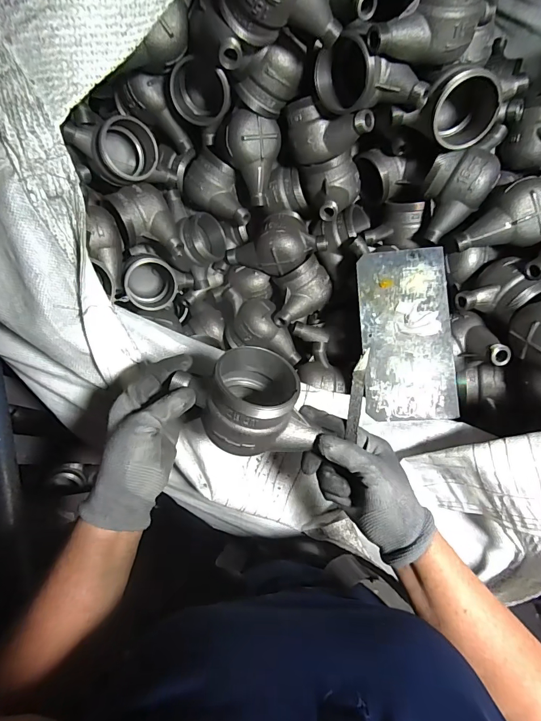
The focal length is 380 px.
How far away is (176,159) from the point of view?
0.61 meters

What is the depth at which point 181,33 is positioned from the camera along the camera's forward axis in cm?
45.9

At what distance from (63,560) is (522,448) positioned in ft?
1.48

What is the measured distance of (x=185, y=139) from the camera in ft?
1.94

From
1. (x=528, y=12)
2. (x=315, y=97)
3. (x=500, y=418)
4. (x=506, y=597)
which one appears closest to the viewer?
(x=506, y=597)

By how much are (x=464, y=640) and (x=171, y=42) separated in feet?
2.25

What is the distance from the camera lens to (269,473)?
0.49 m

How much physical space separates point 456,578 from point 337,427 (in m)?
0.16

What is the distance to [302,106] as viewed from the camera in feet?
1.67

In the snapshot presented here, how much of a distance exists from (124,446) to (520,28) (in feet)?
3.37

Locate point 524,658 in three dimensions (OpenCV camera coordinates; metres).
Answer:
(0.201, 0.236, 0.302)

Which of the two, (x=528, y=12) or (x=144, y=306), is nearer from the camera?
(x=144, y=306)

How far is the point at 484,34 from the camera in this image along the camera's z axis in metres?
0.47

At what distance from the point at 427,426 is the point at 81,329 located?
445 millimetres

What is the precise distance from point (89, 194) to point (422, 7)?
0.49m

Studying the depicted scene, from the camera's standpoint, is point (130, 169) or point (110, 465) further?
point (130, 169)

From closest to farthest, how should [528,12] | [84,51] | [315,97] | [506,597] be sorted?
[84,51] < [506,597] < [315,97] < [528,12]

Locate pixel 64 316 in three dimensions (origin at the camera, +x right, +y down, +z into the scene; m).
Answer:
(-0.214, -0.046, 0.398)

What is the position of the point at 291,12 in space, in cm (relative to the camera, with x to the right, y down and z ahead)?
(2.2, -35.4, 38.8)

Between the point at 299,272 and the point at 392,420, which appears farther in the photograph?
the point at 299,272

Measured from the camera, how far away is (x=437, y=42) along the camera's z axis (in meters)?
0.41

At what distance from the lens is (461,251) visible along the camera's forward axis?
1.721 ft

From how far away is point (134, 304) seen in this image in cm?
59.6
